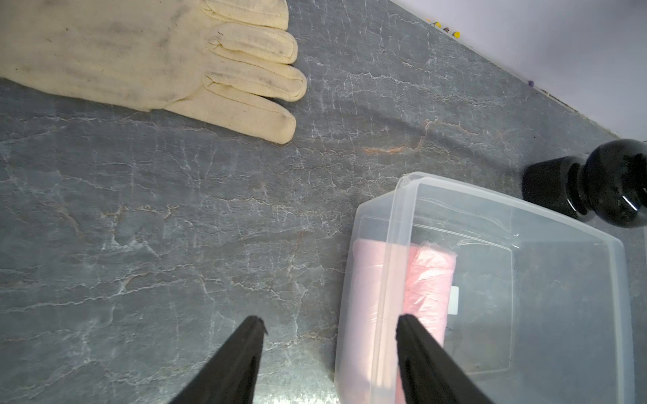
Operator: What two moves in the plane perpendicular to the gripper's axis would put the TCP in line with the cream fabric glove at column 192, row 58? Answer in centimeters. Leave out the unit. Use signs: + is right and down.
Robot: [-11, -10]
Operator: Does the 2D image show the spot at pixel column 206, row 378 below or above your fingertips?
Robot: below
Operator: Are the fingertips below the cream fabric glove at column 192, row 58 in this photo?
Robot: yes
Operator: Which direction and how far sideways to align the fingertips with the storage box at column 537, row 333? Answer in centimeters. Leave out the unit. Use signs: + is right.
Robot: +30
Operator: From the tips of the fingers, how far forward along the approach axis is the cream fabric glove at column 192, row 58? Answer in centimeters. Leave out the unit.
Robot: 16
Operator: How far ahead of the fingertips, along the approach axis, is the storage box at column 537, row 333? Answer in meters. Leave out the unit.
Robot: 0.14
